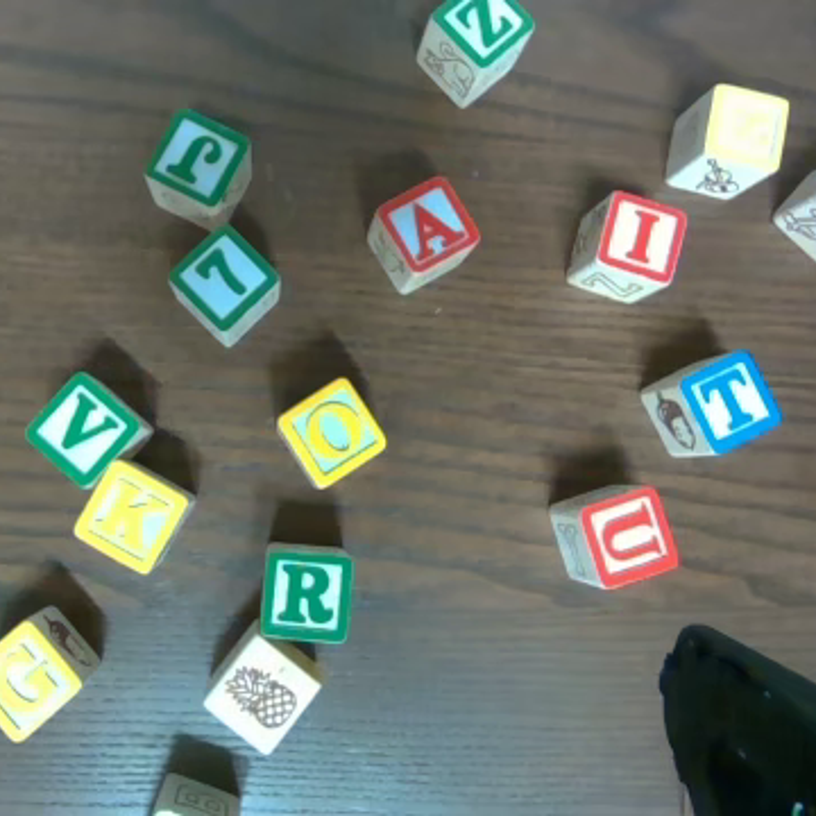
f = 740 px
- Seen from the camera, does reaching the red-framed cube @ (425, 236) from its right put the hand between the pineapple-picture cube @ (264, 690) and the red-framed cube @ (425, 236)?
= no
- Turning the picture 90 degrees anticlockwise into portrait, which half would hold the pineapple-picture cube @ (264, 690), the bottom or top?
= bottom
